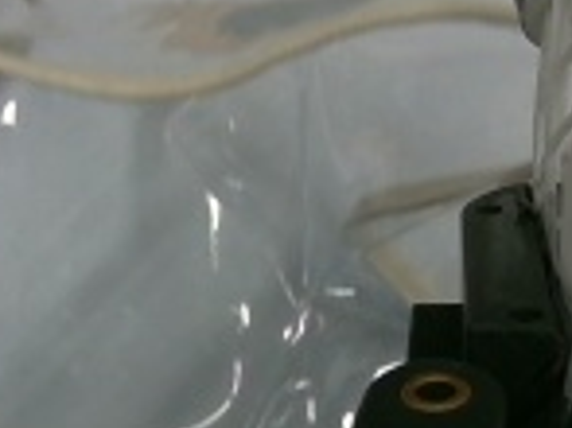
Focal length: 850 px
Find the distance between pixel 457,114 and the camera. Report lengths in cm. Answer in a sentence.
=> From the lens, pixel 457,114 is about 34.4 centimeters away.
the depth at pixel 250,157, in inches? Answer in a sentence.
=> The camera is separated from pixel 250,157 by 13.8 inches.
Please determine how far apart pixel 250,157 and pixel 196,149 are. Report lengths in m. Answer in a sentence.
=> The segment joining pixel 250,157 and pixel 196,149 has a length of 0.023 meters.
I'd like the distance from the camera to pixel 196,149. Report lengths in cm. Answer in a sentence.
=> From the viewpoint of this photo, pixel 196,149 is 35.5 centimeters away.
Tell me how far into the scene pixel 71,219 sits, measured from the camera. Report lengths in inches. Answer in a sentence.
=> The depth of pixel 71,219 is 13.8 inches.
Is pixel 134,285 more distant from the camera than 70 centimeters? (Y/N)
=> N.
